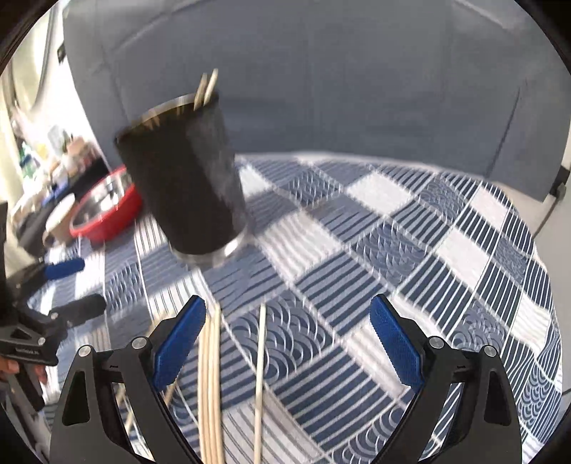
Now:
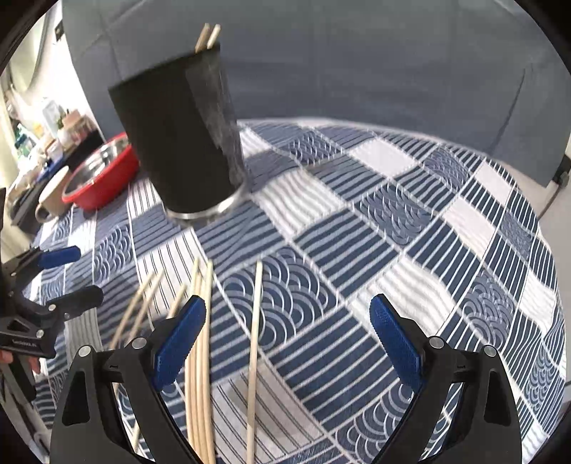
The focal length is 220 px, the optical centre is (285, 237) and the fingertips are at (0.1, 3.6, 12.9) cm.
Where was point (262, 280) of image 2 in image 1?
[265, 322]
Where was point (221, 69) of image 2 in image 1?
[220, 120]
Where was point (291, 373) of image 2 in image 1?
[292, 402]
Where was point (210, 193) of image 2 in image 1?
[215, 236]
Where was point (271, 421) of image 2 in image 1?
[275, 443]
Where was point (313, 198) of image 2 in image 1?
[312, 242]
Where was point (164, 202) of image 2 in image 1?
[171, 242]
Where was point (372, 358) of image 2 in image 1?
[364, 389]
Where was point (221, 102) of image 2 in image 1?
[222, 155]
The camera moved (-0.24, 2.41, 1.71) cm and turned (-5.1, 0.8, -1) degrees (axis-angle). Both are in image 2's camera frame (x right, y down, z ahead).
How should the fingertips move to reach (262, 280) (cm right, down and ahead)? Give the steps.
Match in image 1: (265, 322)
Lens distortion: too large to triangulate
Depth by eye ≈ 17.8 cm
Right of the camera = (x - centre x) * depth / focal length = (262 - 285) * 17.8 / 220 = -1.9 cm
Down from the camera = (y - centre y) * depth / focal length = (280 - 237) * 17.8 / 220 = 3.5 cm
Offset = (right, down, depth) - fingertips = (-1.9, 3.5, 17.8) - (0.1, 3.6, 12.9) = (-2.0, -0.1, 4.9) cm
Is that point where the fingertips would close? no
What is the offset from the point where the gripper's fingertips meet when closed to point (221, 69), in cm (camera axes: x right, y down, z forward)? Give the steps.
Match in image 1: (220, 120)
Lens distortion: too large to triangulate
Depth by eye ≈ 14.4 cm
Right of the camera ≈ -5.5 cm
Down from the camera ≈ -14.7 cm
Offset = (right, down, depth) - fingertips = (-5.5, -14.7, 14.4) - (0.1, 3.6, 12.9) = (-5.6, -18.3, 1.5) cm
Is that point where the fingertips would close? no
